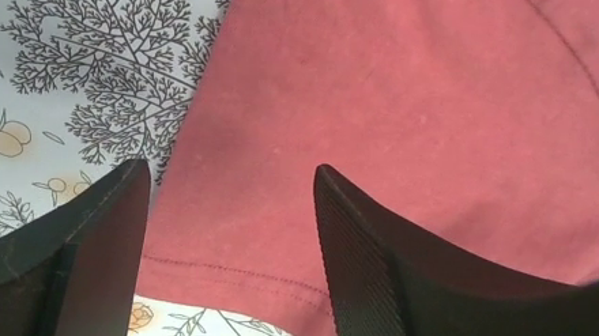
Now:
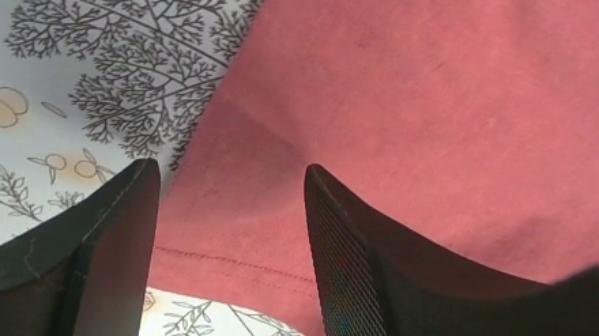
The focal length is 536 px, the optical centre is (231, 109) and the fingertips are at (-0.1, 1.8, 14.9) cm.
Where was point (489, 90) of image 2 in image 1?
[415, 91]
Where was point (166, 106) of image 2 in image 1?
[148, 127]
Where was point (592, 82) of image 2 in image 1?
[499, 77]
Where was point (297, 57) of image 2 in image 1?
[252, 76]
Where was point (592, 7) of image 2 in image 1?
[484, 15]
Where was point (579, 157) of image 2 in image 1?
[503, 144]
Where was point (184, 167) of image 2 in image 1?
[167, 181]
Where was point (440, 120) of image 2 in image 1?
[379, 120]
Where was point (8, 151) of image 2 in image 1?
[15, 178]
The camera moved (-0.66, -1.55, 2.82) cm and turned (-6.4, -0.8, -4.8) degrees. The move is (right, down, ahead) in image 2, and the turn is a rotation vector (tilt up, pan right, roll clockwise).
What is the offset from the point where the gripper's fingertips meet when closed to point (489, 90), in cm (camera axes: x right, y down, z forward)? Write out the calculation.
In image 1: (415, 91)
Lens distortion: small
Corrected for the turn = (415, 91) rotated by (6.4, 0.8, 4.8) degrees = (428, 46)
Parallax in x = 428 - 489 = -61 px
Pixels from centre = 428 - 231 = 197 px
Depth = (focal length · move right - pixels from centre · move ahead) / parallax = (536 · (-0.66) - 197 · 2.82) / (-61) = (-353.76 - 555.54) / (-61) = -909.3 / (-61) = 14.9 cm
Right of the camera = (x - centre x) · depth / focal length = (489 - 231) · 14.9 / 536 = 7.2 cm
Down from the camera = (y - centre y) · depth / focal length = (90 - 109) · 14.9 / 536 = -0.5 cm
From the fingertips = (right, down, depth) - fingertips = (7.2, -0.5, 14.9) - (-0.1, 1.8, 14.9) = (7.3, -2.3, 0.0) cm
If I closed now, would that point be between the fingertips? no
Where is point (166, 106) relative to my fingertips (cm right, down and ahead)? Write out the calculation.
In image 1: (148, 127)
Lens distortion: small
Corrected for the turn = (148, 127) rotated by (6.4, 0.8, 4.8) degrees = (157, 60)
Parallax in y = 60 - 106 = -46 px
Pixels from centre = 60 - 109 = -49 px
Depth = (focal length · move down - pixels from centre · move ahead) / parallax = (536 · (-1.55) - (-49) · 2.82) / (-46) = (-830.8 - (-138.18)) / (-46) = -692.62 / (-46) = 15.1 cm
Right of the camera = (x - centre x) · depth / focal length = (166 - 231) · 15.1 / 536 = -1.8 cm
Down from the camera = (y - centre y) · depth / focal length = (106 - 109) · 15.1 / 536 = -0.1 cm
From the fingertips = (right, down, depth) - fingertips = (-1.8, -0.1, 15.1) - (-0.1, 1.8, 14.9) = (-1.7, -1.9, 0.2) cm
If I closed now, would that point be between the fingertips? no
